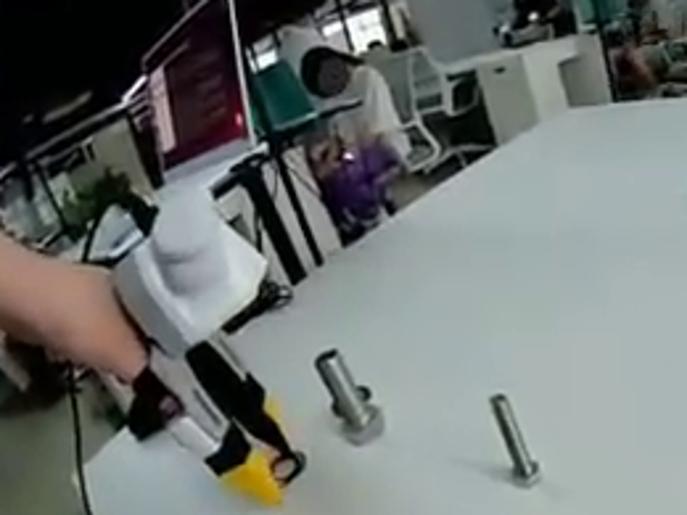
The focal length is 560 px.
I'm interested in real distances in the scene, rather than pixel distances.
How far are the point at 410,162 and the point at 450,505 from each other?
8.688 feet

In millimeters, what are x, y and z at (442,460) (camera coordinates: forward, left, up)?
(329, -59, -127)

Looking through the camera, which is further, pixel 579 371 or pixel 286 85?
pixel 286 85

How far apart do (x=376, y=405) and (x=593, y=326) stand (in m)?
0.174

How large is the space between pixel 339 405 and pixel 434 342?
12.3 cm

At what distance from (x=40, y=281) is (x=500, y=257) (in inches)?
17.33

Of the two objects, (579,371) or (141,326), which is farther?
(579,371)

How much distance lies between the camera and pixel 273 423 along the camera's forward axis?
1.288 ft

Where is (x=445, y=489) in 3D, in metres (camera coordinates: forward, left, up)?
(0.305, -0.056, -0.137)

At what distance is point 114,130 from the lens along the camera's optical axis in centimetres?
549.3

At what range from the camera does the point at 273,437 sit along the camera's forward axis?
0.393m

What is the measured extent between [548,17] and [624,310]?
188.97 inches

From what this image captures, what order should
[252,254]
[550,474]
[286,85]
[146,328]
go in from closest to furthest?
[550,474], [146,328], [252,254], [286,85]

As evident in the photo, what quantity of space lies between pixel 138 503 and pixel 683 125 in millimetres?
922

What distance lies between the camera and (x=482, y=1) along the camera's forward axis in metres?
5.563

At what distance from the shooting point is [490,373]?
0.392 m

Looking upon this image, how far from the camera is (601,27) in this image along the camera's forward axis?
3496 millimetres

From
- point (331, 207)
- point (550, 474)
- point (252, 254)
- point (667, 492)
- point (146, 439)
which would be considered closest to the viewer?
point (667, 492)

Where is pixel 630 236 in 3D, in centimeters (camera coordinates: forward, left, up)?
(49.6, -27.7, 2.6)

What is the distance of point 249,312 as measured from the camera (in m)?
0.720

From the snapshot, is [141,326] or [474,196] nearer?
[141,326]

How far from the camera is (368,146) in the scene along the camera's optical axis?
2637 mm

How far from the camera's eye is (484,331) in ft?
1.474
